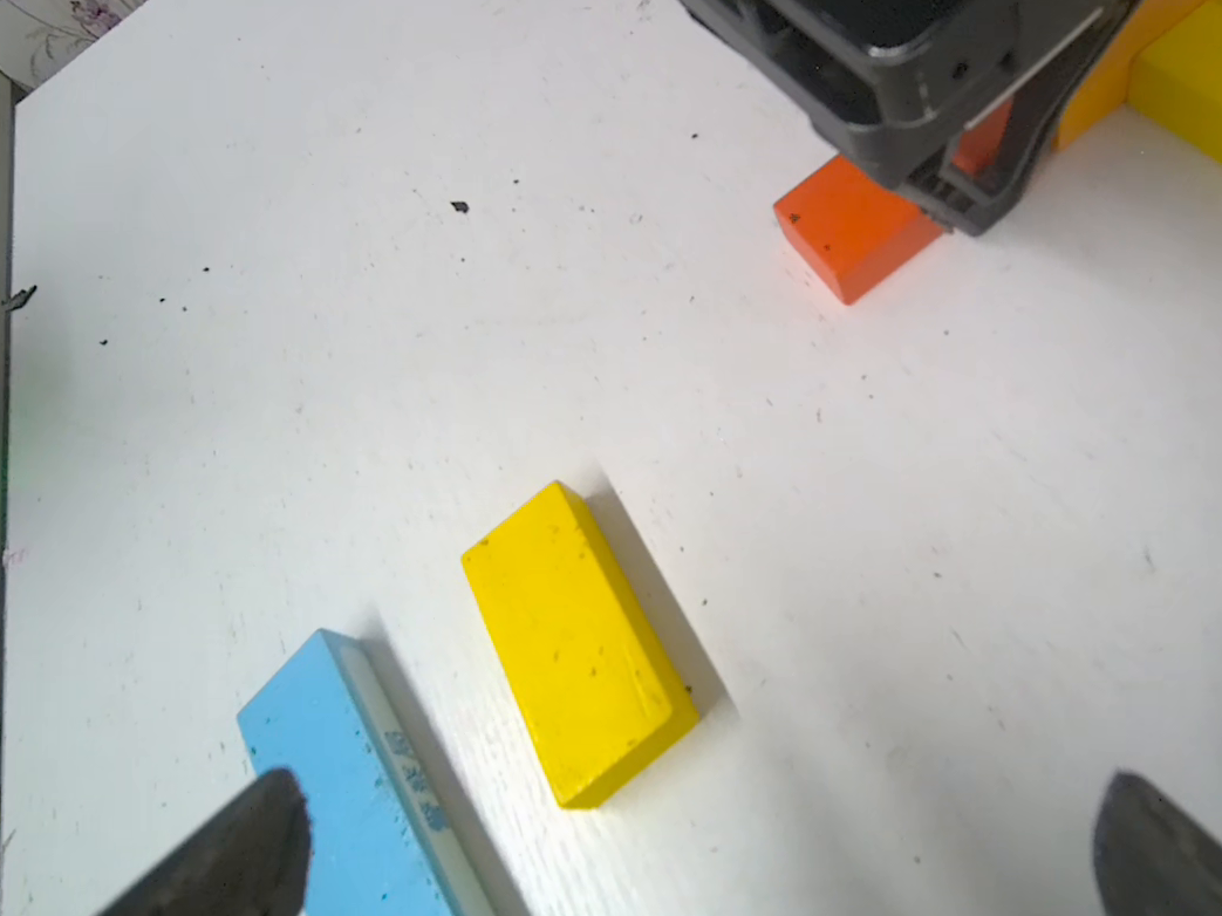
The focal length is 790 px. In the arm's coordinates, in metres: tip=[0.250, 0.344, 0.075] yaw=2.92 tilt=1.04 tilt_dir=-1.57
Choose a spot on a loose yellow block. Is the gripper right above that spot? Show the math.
Loose yellow block: pixel (579, 643)
Going straight down, the gripper lands at: (809, 839)
Offset right in the picture: about -0.045 m
Offset up in the picture: about 0.034 m
Picture right, in the arm's axes = (cos(yaw), sin(yaw)) = (cos(2.92), sin(2.92)) = (-0.976, 0.220)
Picture up, in the arm's axes = (-sin(yaw), cos(yaw)) = (-0.220, -0.976)
Move = offset right * picture right + offset up * picture up = -0.045 * (-0.976, 0.220) + 0.034 * (-0.220, -0.976) = (0.036, -0.043) m
New position = tip + move = (0.250, 0.344) + (0.036, -0.043) = (0.286, 0.301) m
Distance to move = sqrt(0.036^2 + (-0.043)^2) = 0.056 m
Lined up (within 0.02 m)? 0.056 >= 0.02, so no
